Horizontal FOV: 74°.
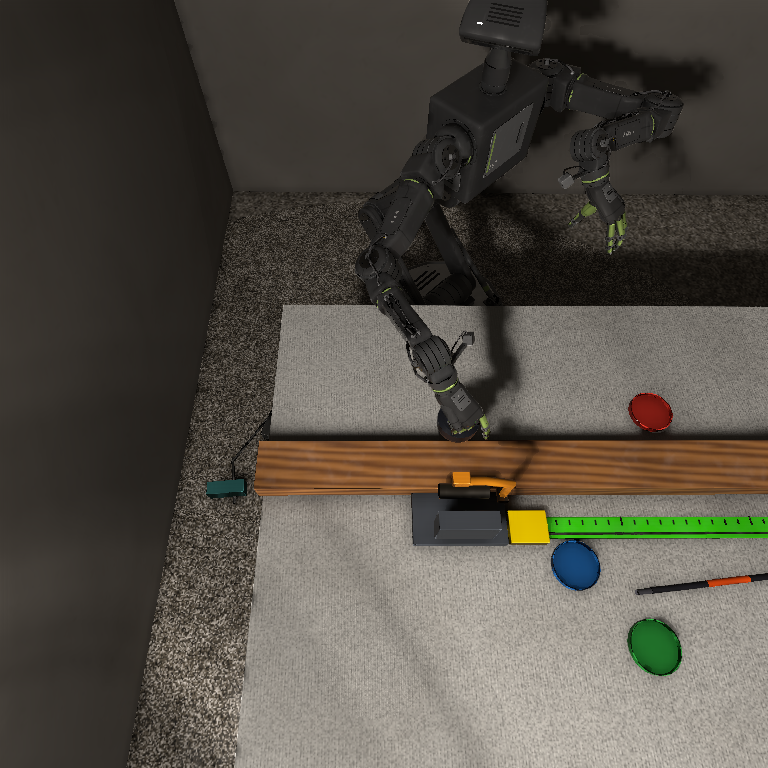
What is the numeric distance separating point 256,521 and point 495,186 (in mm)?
2082

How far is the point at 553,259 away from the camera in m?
2.549

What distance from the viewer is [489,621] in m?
1.103

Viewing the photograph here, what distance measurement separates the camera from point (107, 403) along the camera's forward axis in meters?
1.457

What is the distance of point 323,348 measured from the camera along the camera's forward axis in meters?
1.420

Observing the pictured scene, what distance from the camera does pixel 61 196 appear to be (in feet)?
4.077

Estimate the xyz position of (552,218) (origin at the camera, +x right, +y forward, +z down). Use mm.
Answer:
(894, 2680, -878)

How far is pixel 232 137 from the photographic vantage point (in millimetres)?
2449

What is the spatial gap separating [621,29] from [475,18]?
139.1 cm

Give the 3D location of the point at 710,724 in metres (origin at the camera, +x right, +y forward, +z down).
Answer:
(0.660, 1.021, 0.689)

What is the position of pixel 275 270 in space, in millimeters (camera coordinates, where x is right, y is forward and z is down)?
(-535, 2490, -560)

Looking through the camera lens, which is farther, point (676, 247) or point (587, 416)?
point (676, 247)

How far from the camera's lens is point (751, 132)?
8.015ft

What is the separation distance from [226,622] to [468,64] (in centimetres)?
240.5

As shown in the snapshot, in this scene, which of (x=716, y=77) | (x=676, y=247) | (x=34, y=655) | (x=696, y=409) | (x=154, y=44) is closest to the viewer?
(x=34, y=655)

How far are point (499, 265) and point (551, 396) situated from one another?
1329 mm

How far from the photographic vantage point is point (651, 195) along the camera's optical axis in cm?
277.1

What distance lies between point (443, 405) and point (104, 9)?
149.2cm

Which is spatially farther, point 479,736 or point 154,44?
point 154,44

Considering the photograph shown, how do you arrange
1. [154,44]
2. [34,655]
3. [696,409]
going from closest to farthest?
[34,655] → [696,409] → [154,44]

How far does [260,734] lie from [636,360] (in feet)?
4.229

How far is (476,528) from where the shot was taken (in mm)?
1038
